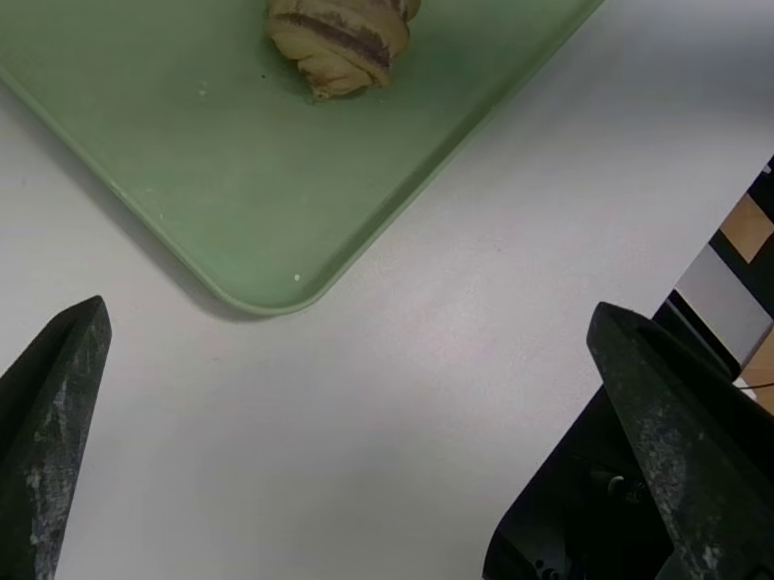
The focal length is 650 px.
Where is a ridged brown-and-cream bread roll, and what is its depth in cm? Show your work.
Pixel: (344, 36)
Endpoints: (272, 40), (408, 40)
Apparent size = 408 - 272 = 136 px
Real size: about 5.9 cm
Distance = focal length * real size / apparent size = 650 * 5.9 / 136 = 28.2 cm
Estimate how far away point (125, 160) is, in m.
0.27
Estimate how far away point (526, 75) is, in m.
0.32
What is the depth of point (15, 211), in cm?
25.8
